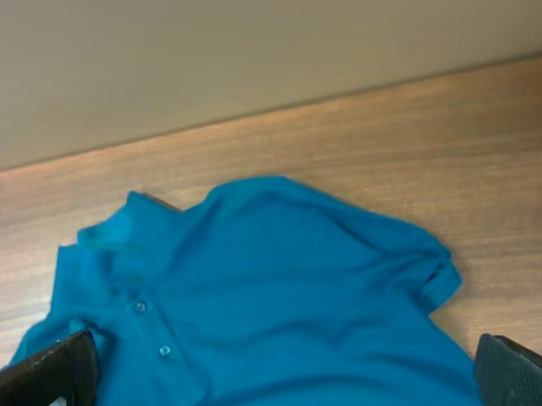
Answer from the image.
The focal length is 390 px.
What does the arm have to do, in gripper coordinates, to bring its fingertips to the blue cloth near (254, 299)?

It's 47 mm left, 201 mm down and 282 mm forward in the gripper's frame.

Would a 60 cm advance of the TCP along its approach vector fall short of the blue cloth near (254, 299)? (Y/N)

N.

